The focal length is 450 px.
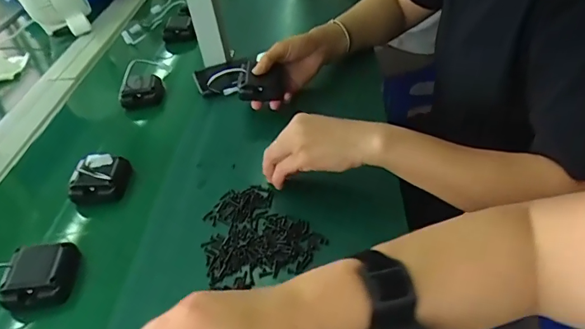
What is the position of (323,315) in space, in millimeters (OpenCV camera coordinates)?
(20, 99, 295)

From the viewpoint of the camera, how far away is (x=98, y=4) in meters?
1.127

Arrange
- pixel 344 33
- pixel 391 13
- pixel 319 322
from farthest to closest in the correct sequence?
pixel 391 13, pixel 344 33, pixel 319 322

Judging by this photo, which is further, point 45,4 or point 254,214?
point 45,4

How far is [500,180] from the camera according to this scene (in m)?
0.427

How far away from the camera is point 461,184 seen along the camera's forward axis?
1.448 feet

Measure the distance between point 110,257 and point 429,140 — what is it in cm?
37.7

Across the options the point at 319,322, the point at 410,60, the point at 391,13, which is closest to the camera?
the point at 319,322

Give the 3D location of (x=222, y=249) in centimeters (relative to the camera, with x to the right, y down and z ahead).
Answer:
(-7.4, 8.9, 47.2)

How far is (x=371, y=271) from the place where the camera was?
311 millimetres

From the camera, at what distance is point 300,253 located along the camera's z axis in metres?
0.459

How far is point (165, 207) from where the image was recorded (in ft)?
1.846

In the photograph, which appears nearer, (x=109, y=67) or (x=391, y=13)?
(x=391, y=13)

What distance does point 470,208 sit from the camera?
46.4 centimetres

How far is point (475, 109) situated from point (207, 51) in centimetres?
47.2

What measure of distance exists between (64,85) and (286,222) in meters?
0.566

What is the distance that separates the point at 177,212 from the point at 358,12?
0.558m

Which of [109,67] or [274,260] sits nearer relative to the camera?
[274,260]

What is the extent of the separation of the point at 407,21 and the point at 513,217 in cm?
58.6

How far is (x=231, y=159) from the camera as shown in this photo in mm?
665

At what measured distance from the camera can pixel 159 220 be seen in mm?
541

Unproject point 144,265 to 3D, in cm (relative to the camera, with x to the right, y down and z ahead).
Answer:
(-16.1, 11.0, 48.8)

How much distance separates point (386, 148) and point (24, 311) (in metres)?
0.400
